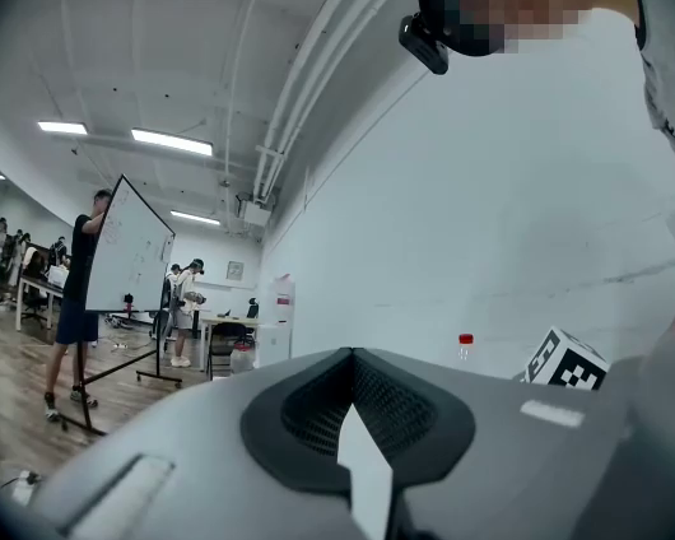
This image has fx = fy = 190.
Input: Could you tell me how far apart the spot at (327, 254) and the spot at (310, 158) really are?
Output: 1.72 meters
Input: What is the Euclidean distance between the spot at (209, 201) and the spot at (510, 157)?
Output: 5.22 meters
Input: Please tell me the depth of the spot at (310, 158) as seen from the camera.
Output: 2.31 meters
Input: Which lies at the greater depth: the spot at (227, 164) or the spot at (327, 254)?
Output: the spot at (227, 164)
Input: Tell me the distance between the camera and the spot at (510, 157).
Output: 0.36 meters
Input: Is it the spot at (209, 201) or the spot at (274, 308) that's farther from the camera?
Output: the spot at (209, 201)
